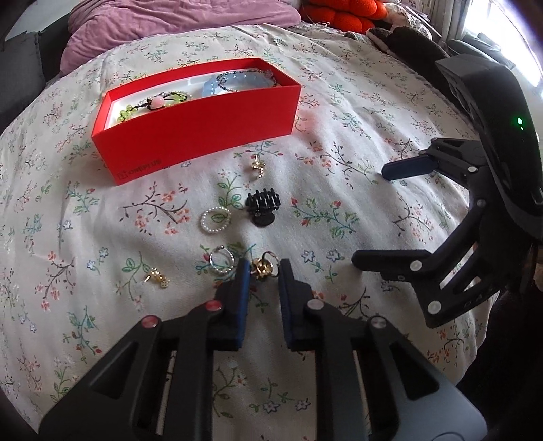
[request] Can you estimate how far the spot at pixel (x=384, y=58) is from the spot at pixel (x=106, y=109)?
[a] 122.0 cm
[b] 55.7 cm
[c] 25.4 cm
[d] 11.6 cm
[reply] b
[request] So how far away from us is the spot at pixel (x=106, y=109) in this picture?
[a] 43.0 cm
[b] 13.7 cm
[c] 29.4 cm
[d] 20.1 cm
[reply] b
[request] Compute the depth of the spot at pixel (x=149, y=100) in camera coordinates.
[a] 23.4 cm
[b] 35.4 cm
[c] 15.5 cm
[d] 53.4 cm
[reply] c
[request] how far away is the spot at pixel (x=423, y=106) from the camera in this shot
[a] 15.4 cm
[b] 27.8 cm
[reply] b
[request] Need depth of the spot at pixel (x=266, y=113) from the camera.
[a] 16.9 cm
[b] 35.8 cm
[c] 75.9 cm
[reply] a
